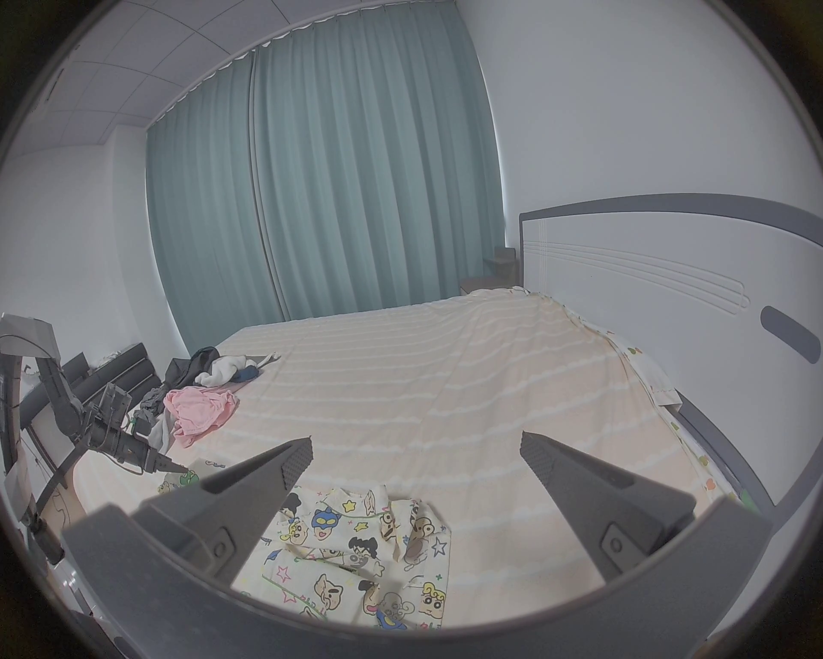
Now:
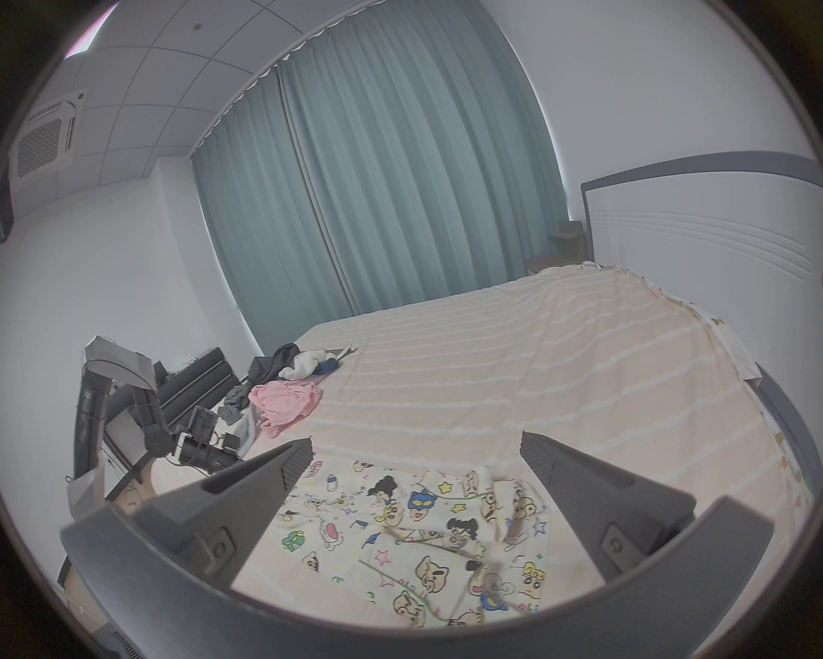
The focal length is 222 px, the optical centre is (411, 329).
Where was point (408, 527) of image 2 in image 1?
[311, 545]
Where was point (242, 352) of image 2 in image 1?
[167, 351]
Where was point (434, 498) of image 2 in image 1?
[337, 517]
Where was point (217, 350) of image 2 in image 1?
[140, 346]
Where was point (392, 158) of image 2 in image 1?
[343, 165]
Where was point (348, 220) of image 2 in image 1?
[289, 221]
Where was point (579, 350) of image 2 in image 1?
[492, 373]
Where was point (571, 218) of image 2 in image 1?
[507, 244]
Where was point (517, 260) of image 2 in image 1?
[451, 279]
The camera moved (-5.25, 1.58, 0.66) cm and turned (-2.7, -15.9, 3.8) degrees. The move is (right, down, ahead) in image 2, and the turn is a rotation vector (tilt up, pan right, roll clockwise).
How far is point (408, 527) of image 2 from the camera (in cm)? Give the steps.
Match in image 1: (311, 545)
Lens distortion: too large to triangulate
Depth by eye ≈ 26.2 cm
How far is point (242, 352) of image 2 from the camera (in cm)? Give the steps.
Match in image 1: (167, 351)
Lens distortion: too large to triangulate
Depth by eye ≈ 224.1 cm
